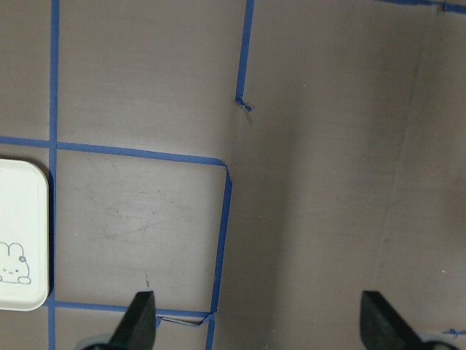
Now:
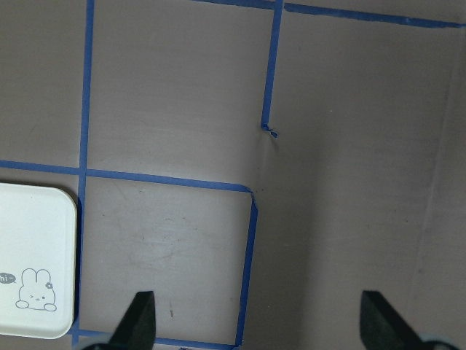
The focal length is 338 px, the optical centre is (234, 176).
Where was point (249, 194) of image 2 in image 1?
[224, 167]
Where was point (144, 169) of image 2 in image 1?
[117, 142]
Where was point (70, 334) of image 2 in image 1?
[46, 305]
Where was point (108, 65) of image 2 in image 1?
[77, 33]
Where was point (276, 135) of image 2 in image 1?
[250, 109]
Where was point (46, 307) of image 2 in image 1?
[20, 280]
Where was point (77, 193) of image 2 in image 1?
[48, 166]
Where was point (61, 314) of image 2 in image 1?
[36, 287]
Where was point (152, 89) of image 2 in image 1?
[124, 59]
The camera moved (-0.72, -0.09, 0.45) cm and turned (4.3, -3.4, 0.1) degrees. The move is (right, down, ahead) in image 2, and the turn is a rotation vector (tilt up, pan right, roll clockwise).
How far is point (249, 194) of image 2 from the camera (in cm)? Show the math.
Same point in image 1: (224, 167)
Lens distortion: small
With the camera's turn undone = (224, 167) rotated by (-4.3, 3.4, -0.1) degrees = (244, 192)
Disparity in x = 244 - 249 = -5 px, too small to triangulate
Estimated depth ≈ 46.6 cm
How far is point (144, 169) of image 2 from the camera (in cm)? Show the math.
Same point in image 1: (117, 142)
Lens distortion: small
With the camera's turn undone = (117, 142) rotated by (-4.3, 3.4, -0.1) degrees = (139, 168)
Disparity in x = 139 - 144 = -5 px, too small to triangulate
Estimated depth ≈ 46.2 cm
